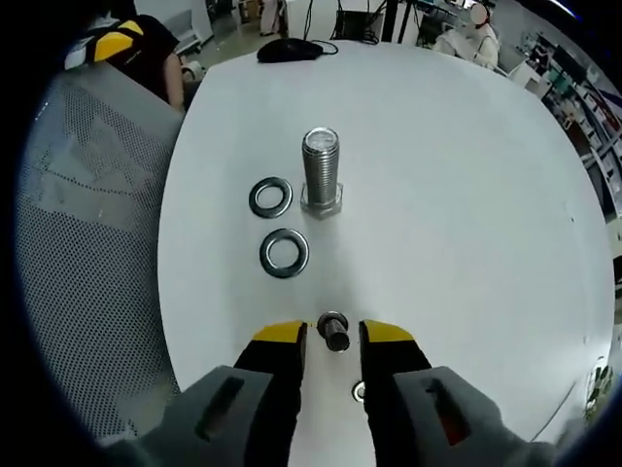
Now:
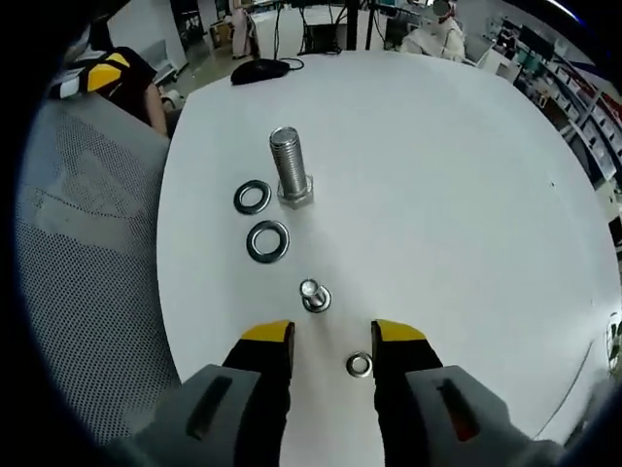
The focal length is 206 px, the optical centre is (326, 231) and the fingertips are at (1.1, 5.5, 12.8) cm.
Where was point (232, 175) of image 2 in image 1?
[250, 166]
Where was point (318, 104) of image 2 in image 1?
[351, 96]
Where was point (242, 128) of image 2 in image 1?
[264, 113]
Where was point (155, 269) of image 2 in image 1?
[155, 260]
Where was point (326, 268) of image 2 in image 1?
[347, 291]
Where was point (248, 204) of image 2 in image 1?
[265, 206]
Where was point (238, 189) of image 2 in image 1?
[255, 186]
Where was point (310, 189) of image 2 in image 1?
[339, 199]
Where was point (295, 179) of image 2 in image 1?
[326, 190]
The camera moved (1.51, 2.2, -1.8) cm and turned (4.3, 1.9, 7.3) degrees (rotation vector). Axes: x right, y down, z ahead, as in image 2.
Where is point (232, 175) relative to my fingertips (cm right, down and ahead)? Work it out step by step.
In image 1: (250, 166)
Lens distortion: too large to triangulate
Depth by eye ≈ 18.9 cm
Right of the camera ≈ -9.5 cm
Down from the camera ≈ -5.7 cm
From the fingertips = (right, down, depth) - fingertips = (-9.5, -5.7, 18.9) - (1.1, 5.5, 12.8) = (-10.6, -11.2, 6.1) cm
Would the fingertips close on that exact spot? no
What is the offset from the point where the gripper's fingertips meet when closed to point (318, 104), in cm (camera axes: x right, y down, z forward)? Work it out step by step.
In image 1: (351, 96)
Lens distortion: too large to triangulate
Depth by eye ≈ 23.5 cm
Right of the camera ≈ -1.1 cm
Down from the camera ≈ -16.9 cm
From the fingertips = (right, down, depth) - fingertips = (-1.1, -16.9, 23.5) - (1.1, 5.5, 12.8) = (-2.2, -22.4, 10.7) cm
Would the fingertips close on that exact spot? no
